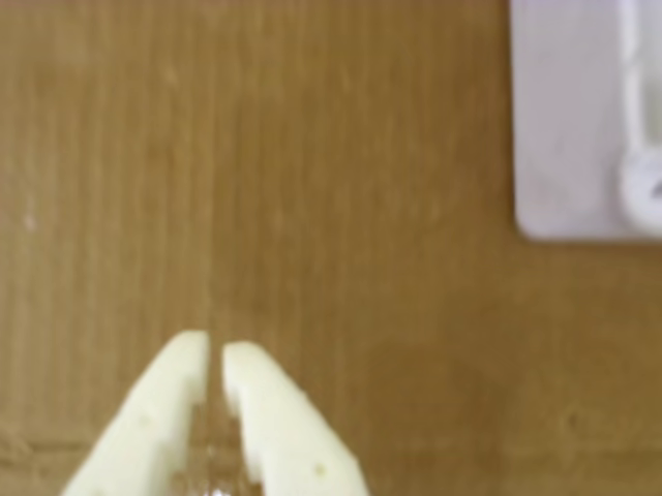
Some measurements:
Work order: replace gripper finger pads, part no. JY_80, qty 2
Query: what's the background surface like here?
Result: It's a brown, faintly ribbed surface that looks like cardboard.
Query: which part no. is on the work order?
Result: JY_80
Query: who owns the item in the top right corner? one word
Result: Unknown
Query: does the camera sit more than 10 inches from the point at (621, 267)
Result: no
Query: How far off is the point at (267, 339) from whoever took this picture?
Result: 6.7 inches
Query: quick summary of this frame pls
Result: A blurry view of two pale gripper fingers over a brown ribbed surface, with part of a light grey, round-cornered object at the top right.
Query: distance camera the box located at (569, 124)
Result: 6.2 inches
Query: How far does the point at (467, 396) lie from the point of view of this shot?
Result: 6.6 inches
